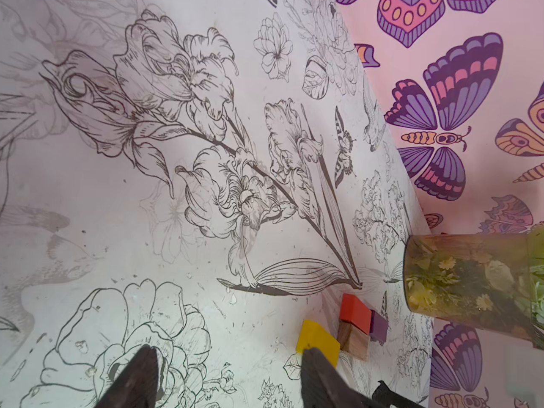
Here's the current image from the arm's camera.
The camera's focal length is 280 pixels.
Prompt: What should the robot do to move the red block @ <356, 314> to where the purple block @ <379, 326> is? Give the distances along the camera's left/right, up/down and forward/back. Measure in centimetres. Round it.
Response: 5 centimeters right, 3 centimeters down, 5 centimeters forward

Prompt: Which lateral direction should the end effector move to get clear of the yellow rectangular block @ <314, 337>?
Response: left

